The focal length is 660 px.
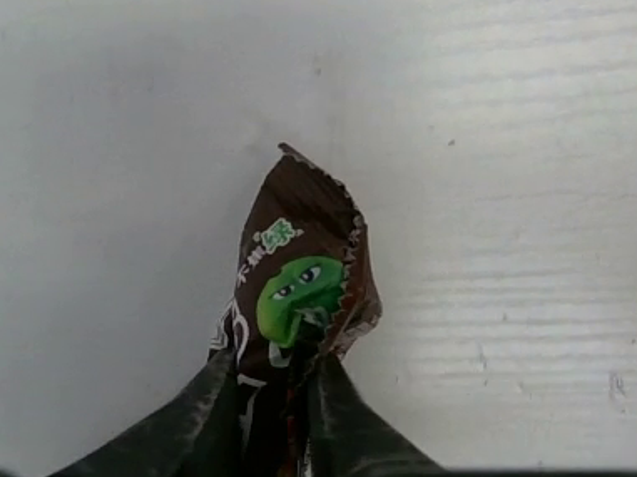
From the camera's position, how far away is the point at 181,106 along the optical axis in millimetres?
140

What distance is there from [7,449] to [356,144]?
0.11 meters

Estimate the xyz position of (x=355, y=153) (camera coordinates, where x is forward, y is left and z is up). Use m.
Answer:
(0.141, -0.008, 0.018)

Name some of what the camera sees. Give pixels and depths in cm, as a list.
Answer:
- dark brown candy packet (300,261): 12.4 cm

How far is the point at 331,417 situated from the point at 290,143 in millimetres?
64

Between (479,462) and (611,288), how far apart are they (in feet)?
0.17

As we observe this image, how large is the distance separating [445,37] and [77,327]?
4.07 inches

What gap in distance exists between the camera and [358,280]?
0.12m

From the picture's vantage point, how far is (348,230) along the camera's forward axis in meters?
0.12

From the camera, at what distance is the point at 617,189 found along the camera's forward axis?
0.459 ft

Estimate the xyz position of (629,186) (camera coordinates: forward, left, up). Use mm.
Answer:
(140, -65, 11)

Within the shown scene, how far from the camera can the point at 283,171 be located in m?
0.13

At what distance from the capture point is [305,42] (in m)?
0.14

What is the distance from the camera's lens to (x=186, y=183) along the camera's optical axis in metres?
0.14

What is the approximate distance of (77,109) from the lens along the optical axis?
0.14 m
